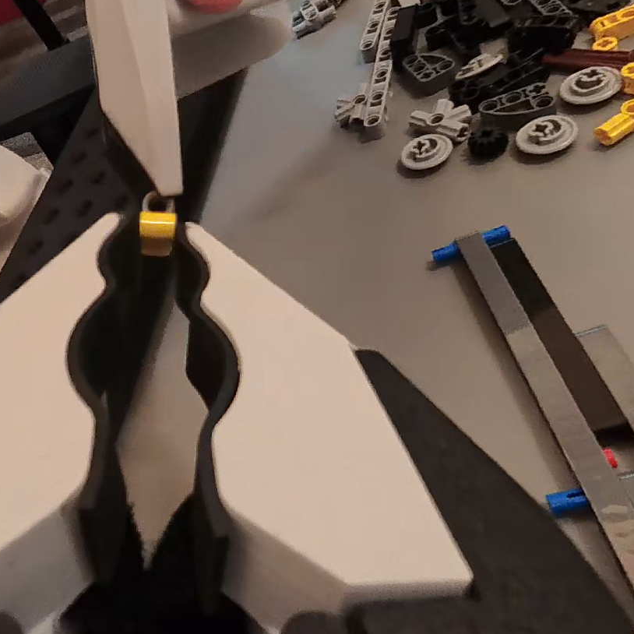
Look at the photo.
Which lies at the greater depth: the point at (301, 526) or the point at (411, 124)? Reply in plain English.
Of the point at (301, 526) and the point at (411, 124), the camera is farther from the point at (411, 124).

Distance between the point at (61, 449) and the point at (605, 22) please
Reply in plain English.
The distance of the point at (61, 449) from the point at (605, 22) is about 10.5 inches.

How far is the point at (401, 397) from me, looking through this camera? Reply in plain English.
The point at (401, 397) has a depth from the camera of 3.7 inches.

Tell me: the point at (54, 532) or the point at (605, 22), which is nearer the camera? Reply in plain English.
In the depth comparison of the point at (54, 532) and the point at (605, 22), the closer one is the point at (54, 532).

How far back from the lens is the point at (61, 449)? Reply in plain English.
Relative to the camera, the point at (61, 449) sits at a depth of 2.9 inches.

Distance of the point at (194, 426) from the lens? Reply in plain English.
From the viewpoint of this photo, the point at (194, 426) is 8.8 inches away.

Distance of the point at (194, 426) relative to the point at (411, 124)? Reply in plain English.
Measured point to point, the point at (411, 124) and the point at (194, 426) are 5.9 inches apart.

